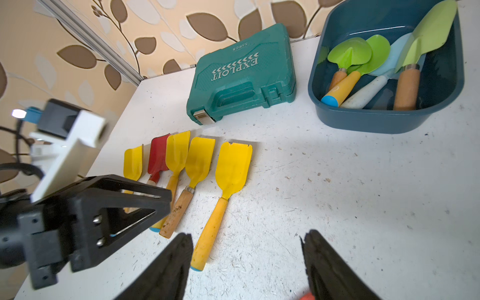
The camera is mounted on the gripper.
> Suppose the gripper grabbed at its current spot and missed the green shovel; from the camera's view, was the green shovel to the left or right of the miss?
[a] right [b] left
[a] right
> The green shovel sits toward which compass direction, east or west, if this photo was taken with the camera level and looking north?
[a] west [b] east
[b] east
